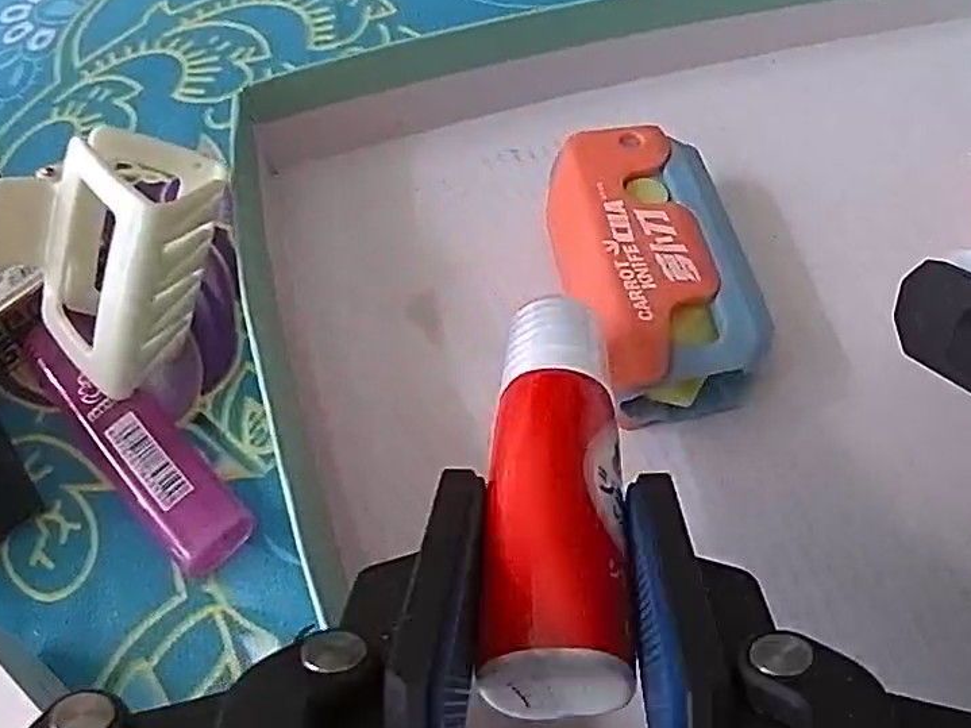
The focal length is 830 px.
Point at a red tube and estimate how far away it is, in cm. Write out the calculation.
Pixel: (548, 515)
Edge pixels: (488, 507), (619, 507)
Size in the image = 619 - 488 = 131 px
Real size ≈ 1.8 cm
Depth = focal length * real size / size in the image = 830 * 1.8 / 131 = 11.4 cm
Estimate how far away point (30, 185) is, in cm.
15.5
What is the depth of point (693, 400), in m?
0.18
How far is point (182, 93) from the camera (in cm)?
23.7
